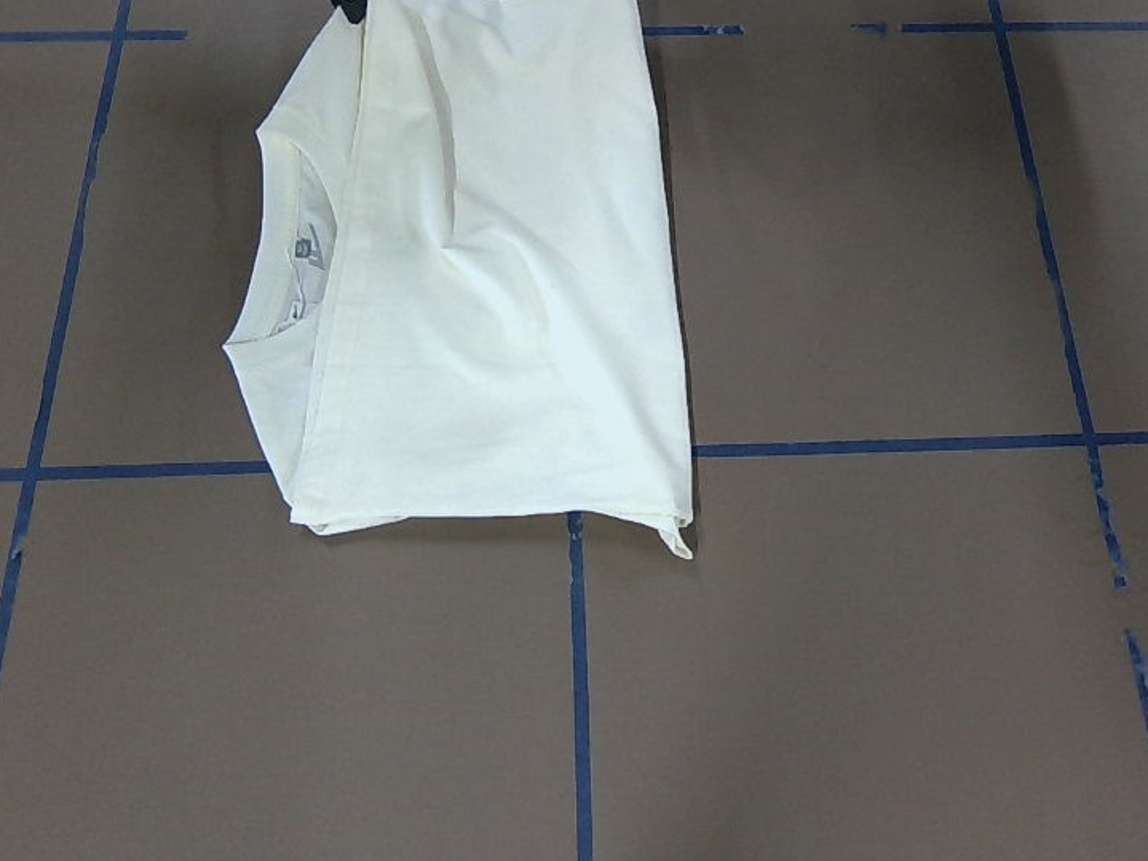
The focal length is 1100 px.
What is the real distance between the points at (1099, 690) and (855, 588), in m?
0.18
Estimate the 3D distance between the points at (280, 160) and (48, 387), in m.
0.24
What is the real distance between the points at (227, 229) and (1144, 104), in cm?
80.8
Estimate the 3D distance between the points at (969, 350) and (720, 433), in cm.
21.5
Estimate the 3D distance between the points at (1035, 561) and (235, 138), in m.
0.73
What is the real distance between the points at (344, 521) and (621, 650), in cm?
21.9
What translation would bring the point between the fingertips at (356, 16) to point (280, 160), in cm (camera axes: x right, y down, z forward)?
-5.8, 11.7, -1.0
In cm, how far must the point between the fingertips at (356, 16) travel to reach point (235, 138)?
15.4
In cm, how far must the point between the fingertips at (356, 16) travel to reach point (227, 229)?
20.2
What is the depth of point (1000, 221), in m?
0.93
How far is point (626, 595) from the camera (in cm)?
78.8
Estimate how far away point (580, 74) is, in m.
0.96
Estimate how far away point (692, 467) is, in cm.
82.8
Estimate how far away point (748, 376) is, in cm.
86.8
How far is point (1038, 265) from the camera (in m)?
0.92
